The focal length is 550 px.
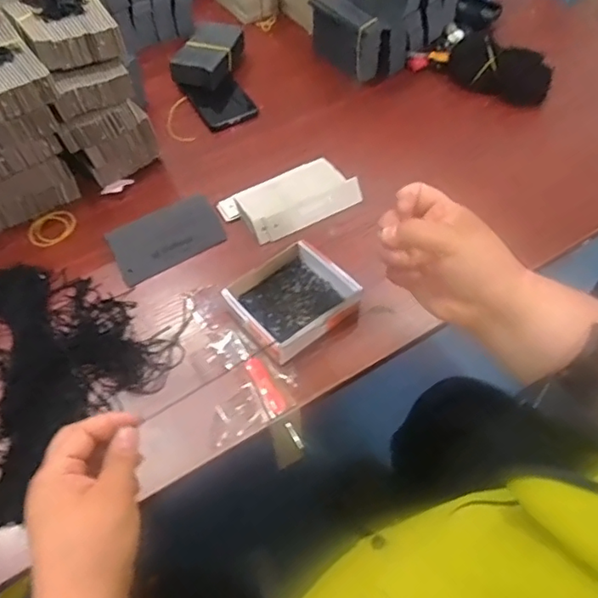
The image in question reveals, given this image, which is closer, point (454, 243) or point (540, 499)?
point (540, 499)

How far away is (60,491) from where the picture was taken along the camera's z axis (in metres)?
0.341

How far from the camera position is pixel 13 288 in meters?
0.628

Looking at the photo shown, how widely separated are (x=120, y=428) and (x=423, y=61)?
2.281 feet

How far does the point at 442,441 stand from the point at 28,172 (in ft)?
1.952

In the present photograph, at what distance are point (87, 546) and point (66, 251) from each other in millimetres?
426

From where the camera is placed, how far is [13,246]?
26.43 inches

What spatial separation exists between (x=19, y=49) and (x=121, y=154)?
0.156 m

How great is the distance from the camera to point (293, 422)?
20.40 inches

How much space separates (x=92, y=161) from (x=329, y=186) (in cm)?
30.3

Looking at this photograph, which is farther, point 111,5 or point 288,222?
point 111,5

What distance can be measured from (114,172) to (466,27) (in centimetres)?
59.4

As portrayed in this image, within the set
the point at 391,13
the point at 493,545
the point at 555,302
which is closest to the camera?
the point at 493,545

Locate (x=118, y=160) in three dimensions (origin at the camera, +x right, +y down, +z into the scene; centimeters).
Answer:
(-23.3, -17.8, 70.9)

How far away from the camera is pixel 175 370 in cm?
56.3

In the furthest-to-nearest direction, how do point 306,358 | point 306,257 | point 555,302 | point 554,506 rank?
point 306,257
point 306,358
point 555,302
point 554,506

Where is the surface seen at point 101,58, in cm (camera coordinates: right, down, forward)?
(-22.4, -27.3, 62.5)

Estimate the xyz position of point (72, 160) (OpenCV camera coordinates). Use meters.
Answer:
(-0.287, -0.176, 0.698)

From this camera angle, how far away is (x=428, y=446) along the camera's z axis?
2.351ft

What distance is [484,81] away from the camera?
32.31 inches

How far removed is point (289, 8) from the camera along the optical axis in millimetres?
951

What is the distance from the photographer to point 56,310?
60.5 centimetres
